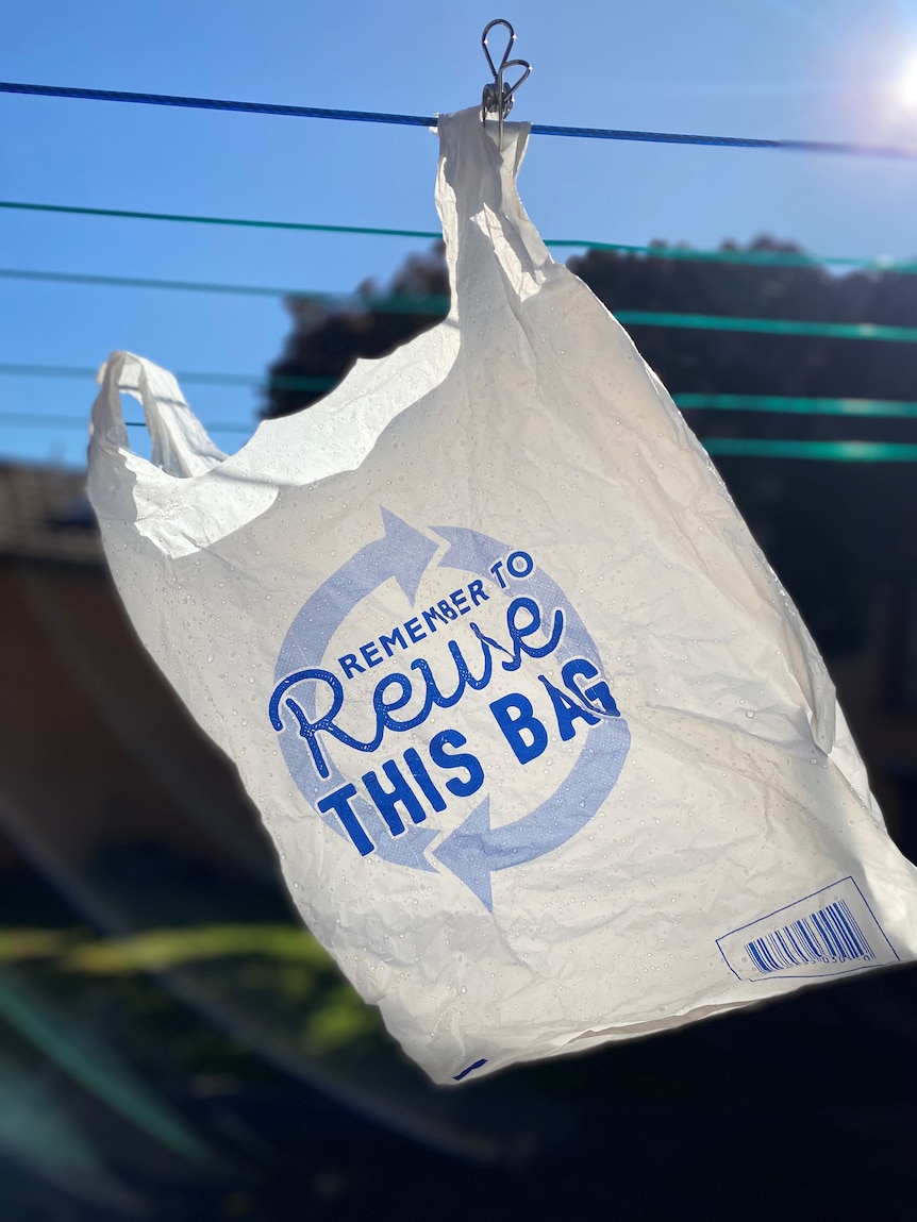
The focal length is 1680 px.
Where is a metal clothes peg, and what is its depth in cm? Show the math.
Location: (499, 86)
Endpoints: (500, 150), (504, 19)
Span in pixels = sqrt((504 - 500)**2 + (150 - 19)**2) = 131 px
Physical span ~ 5.8 cm
Depth = focal length * physical span / span in pixels = 1680 * 5.8 / 131 = 74.4 cm
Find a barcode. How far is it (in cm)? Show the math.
Location: (812, 941)
Endpoints: (747, 953), (862, 932)
Span in pixels = sqrt((862 - 747)**2 + (953 - 932)**2) = 117 px
Physical span ~ 5.2 cm
Depth = focal length * physical span / span in pixels = 1680 * 5.2 / 117 = 74.7 cm
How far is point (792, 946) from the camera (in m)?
0.74
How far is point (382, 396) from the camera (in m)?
0.78
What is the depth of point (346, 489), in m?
0.75
